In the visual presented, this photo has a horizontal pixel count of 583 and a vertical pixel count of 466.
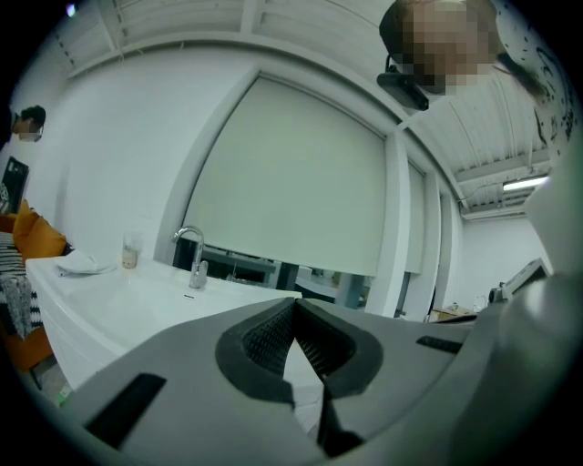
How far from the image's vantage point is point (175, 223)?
59.2 cm

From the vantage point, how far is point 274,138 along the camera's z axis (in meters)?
0.79

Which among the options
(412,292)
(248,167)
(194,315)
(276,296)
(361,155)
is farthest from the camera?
(412,292)

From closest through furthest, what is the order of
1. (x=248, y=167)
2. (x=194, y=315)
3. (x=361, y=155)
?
(x=194, y=315)
(x=248, y=167)
(x=361, y=155)

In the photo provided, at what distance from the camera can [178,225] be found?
629 millimetres

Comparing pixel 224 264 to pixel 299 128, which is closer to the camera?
pixel 299 128

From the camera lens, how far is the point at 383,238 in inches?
41.72

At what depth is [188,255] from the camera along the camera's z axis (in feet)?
2.67

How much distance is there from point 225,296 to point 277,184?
0.65 metres

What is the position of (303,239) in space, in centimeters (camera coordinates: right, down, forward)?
(7.6, 5.4, 83.8)

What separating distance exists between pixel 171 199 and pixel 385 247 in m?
1.47

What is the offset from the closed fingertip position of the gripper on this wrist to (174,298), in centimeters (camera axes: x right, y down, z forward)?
(-42.5, 19.1, 26.3)

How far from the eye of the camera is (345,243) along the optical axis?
923mm

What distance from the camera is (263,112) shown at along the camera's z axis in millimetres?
765

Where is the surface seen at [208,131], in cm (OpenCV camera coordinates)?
(-44.8, -53.7, 57.7)

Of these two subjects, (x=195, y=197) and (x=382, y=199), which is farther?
(x=382, y=199)

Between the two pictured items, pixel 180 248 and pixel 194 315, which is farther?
pixel 180 248

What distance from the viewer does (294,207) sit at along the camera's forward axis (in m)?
0.82

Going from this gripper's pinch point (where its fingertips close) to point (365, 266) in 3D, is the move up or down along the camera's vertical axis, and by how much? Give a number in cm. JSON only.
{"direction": "down", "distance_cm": 22.3}

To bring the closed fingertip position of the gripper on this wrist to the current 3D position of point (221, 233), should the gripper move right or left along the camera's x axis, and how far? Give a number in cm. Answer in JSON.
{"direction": "left", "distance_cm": 38.9}

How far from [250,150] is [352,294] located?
1472mm

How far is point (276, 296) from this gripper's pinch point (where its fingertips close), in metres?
0.55

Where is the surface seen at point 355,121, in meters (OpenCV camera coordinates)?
(0.588, -1.004, 0.991)

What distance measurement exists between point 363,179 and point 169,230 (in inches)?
51.64

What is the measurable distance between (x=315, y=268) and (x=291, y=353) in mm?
598

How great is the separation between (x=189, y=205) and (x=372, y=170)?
53.32 inches

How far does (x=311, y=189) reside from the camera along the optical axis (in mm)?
852
